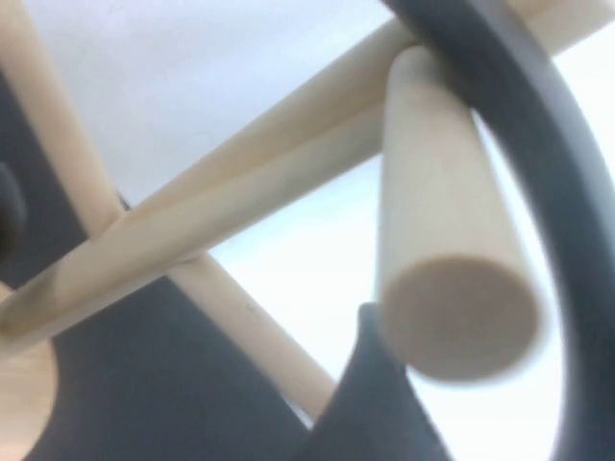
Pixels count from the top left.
Depth to the spot at pixel x=406, y=417, please. [centimeters]
=> 7.4
How far is the spot at pixel x=387, y=360 from where the picture was taken? [centimeters]
=> 8.8
How far into the scene is the spot at pixel x=340, y=427, counting from the camera? [centimeters]
=> 7.0
Say how far the spot at pixel x=375, y=352 is from the spot at pixel x=340, y=427. [centimeters]
=> 2.3
I'd like the distance from the camera to the spot at pixel x=375, y=352. [centimeters]
=> 9.2
Can you tell how far the spot at pixel x=347, y=434 is from the camera? [centimeters]
=> 6.9
